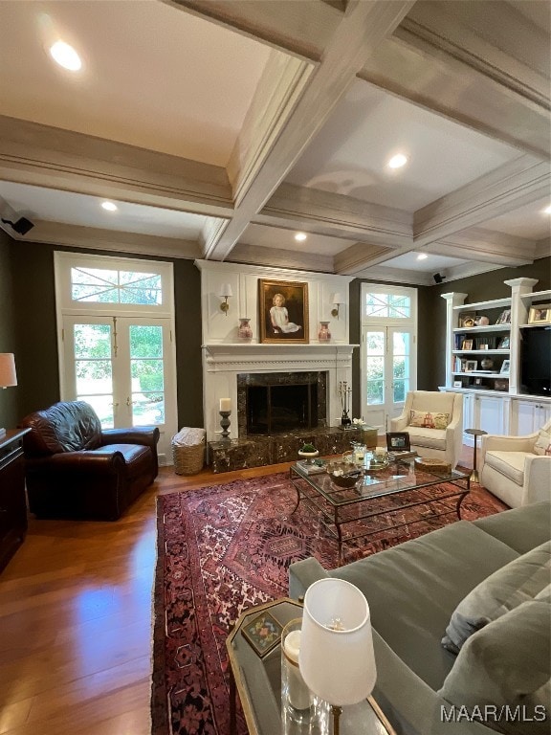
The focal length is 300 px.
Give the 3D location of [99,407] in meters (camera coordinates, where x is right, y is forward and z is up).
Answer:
(-2.13, 3.68, -0.48)

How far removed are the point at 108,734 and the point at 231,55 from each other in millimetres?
2965

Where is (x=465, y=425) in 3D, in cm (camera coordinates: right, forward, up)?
(301, 480, -92)

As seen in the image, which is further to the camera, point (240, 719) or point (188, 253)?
point (188, 253)

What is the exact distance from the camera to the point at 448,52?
1.28m

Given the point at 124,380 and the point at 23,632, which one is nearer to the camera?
the point at 23,632

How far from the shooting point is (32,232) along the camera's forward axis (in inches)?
129

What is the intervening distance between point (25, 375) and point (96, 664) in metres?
3.07

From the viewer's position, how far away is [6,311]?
10.2ft

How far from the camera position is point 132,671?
4.54 feet

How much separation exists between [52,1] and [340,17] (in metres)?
1.19

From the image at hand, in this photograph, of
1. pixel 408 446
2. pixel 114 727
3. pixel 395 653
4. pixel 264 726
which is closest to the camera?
pixel 264 726

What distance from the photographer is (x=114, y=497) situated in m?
2.58

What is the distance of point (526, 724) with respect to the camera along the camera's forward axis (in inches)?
26.2

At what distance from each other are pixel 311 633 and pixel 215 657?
1.16m

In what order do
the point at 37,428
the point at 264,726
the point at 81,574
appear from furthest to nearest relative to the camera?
1. the point at 37,428
2. the point at 81,574
3. the point at 264,726

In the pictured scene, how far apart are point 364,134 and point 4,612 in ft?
11.7

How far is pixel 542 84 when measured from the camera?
1.47 metres

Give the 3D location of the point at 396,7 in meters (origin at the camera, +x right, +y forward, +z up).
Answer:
(0.42, 1.06, 1.26)

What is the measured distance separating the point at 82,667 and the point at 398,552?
1.57 m

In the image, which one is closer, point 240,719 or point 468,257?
point 240,719

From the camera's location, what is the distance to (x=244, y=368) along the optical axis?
4.20 meters

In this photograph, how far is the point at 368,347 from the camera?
17.1 ft
